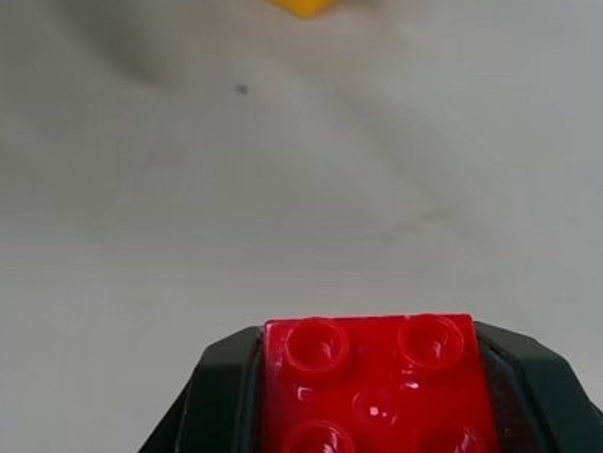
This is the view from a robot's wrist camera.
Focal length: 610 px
From where the picture was taken, the spot at pixel (82, 5) is about 178 mm away.
Straight-line distance, the spot at pixel (375, 96) to the spot at pixel (382, 428): 106 mm.
From the camera's viewpoint, the closer of the spot at pixel (549, 432) and the spot at pixel (375, 96) is the spot at pixel (549, 432).
Measured from the camera, the spot at pixel (382, 428) is 75 mm away.
The spot at pixel (236, 402) and the spot at pixel (82, 5) sit about 147 mm from each other.
Along the camera's viewing axis, the spot at pixel (465, 317) is 85 mm out.
